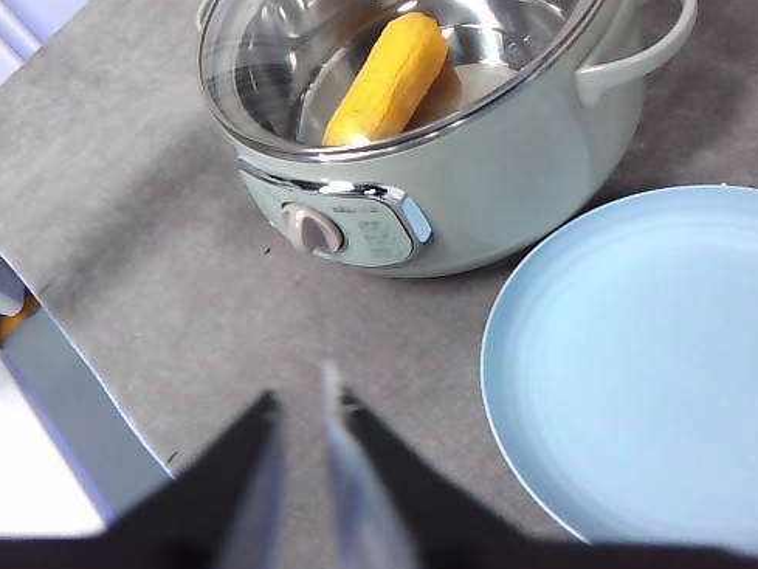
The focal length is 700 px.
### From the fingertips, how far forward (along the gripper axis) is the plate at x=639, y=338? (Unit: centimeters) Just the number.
20.8

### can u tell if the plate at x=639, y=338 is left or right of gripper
right

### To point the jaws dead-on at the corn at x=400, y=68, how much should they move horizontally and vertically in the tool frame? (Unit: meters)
right by 0.056, up by 0.032

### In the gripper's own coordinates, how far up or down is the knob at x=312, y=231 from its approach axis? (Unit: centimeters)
down by 4.8

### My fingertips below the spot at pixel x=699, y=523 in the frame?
No

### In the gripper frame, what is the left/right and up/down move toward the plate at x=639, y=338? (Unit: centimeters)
right by 17.1, down by 9.3

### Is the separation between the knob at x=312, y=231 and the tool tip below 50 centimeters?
Yes

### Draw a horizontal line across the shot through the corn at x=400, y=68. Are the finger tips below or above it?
Below

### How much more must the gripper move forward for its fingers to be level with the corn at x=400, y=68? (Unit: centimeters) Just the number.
32.0

